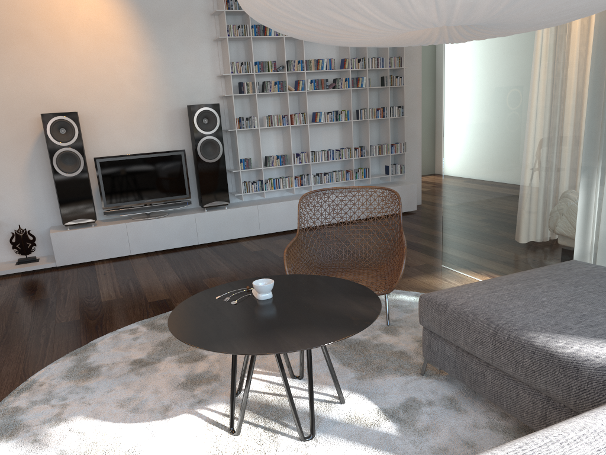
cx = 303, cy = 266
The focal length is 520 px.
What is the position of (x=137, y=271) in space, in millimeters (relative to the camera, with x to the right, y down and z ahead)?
(-1408, 35, 4455)

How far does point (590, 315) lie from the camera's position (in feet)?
6.23

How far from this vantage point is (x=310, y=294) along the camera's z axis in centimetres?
221

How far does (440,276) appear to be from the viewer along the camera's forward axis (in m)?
3.79

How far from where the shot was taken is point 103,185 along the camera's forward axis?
15.8ft

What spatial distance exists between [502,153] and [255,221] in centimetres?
269

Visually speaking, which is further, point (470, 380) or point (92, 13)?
point (92, 13)

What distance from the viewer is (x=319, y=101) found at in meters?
5.66

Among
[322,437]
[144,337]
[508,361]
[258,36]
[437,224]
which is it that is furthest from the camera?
[437,224]

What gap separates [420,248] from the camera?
4.56 meters

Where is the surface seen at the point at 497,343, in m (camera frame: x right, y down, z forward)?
(0.71, 0.28, 1.92)

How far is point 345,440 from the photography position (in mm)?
1989

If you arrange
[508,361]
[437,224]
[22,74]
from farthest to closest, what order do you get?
[437,224] → [22,74] → [508,361]

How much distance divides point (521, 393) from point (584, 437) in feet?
1.96

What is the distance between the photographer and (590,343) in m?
1.70

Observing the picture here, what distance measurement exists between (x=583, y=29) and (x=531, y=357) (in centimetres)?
184

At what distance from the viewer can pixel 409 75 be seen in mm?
6017

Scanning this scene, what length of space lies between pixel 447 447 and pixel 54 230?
13.3 feet

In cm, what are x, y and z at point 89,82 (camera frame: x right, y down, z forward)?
(-193, -167, 474)

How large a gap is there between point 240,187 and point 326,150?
3.36 ft

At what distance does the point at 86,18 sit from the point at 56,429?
3.86 meters

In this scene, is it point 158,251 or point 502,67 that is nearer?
point 502,67

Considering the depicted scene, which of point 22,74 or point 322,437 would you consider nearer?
point 322,437
